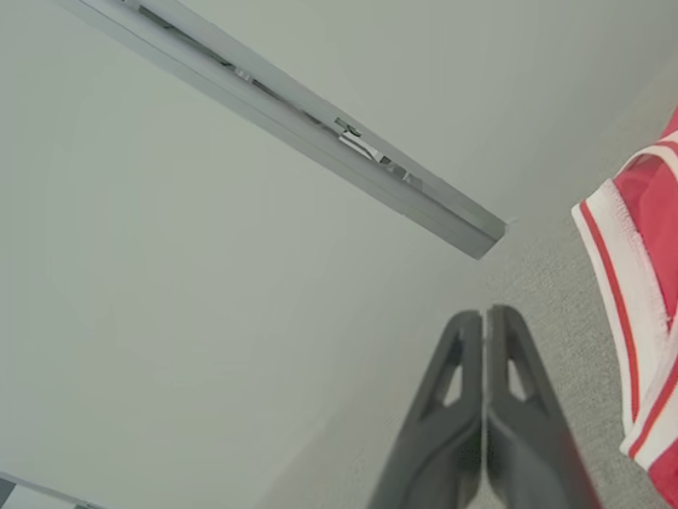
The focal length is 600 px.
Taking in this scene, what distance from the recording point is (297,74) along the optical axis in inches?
29.26

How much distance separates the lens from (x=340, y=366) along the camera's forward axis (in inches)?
39.52

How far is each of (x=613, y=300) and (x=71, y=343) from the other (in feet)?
3.359

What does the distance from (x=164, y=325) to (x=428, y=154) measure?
519mm

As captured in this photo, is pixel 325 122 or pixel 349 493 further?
pixel 325 122

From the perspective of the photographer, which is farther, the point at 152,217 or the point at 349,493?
the point at 152,217

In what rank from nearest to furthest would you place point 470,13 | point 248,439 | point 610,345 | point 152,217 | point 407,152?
point 610,345
point 470,13
point 407,152
point 152,217
point 248,439

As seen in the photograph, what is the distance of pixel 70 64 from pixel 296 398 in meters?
0.598

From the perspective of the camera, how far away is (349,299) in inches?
36.11

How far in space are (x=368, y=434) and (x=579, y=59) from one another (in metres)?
0.474

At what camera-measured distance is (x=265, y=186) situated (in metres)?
0.832

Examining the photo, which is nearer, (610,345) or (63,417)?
(610,345)

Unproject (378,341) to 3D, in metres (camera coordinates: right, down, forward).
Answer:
(0.063, 0.138, 0.950)

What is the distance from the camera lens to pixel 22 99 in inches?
32.73

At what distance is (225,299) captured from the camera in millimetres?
965

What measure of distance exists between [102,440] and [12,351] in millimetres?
241

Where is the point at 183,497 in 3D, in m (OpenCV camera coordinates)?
(-0.314, 0.504, 1.315)

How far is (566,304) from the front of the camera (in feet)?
1.043

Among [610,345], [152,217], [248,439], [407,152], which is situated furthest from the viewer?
[248,439]

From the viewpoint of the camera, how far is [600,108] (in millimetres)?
672

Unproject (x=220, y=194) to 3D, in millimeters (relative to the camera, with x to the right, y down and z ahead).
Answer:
(-151, -79, 854)

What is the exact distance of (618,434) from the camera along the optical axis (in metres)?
0.229

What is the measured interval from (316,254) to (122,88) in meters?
0.309
